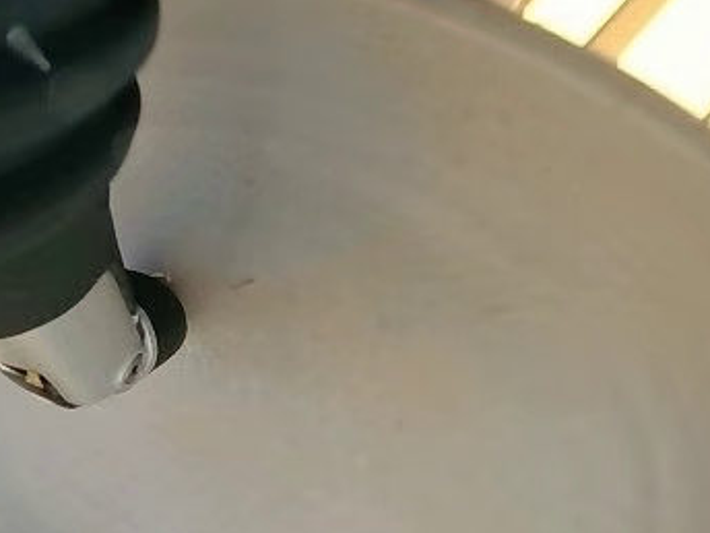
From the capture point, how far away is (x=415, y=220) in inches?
3.91

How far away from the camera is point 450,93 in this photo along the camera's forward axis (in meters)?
0.077

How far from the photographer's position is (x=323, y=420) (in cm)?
12.6

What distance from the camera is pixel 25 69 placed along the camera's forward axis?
0.052m

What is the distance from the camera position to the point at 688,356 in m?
0.092

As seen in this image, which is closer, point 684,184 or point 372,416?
point 684,184

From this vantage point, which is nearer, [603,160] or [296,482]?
[603,160]

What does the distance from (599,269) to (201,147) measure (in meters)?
0.058

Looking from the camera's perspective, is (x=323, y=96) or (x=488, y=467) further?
(x=488, y=467)

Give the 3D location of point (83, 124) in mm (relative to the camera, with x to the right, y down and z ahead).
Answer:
(-27, -14, 63)

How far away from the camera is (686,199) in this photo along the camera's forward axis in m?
0.076

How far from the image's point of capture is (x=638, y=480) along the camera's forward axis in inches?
4.37

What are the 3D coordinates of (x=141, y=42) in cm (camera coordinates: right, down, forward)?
(-2.0, -2.1, 6.1)

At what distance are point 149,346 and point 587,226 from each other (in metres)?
0.067

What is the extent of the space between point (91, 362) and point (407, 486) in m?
0.068

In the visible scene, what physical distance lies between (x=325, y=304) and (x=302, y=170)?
0.086 feet

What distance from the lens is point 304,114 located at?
88 mm

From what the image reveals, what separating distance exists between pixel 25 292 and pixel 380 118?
48 millimetres

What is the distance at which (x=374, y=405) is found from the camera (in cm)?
12.2

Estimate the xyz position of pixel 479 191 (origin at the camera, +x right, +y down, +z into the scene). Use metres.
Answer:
(0.015, -0.009, 0.088)
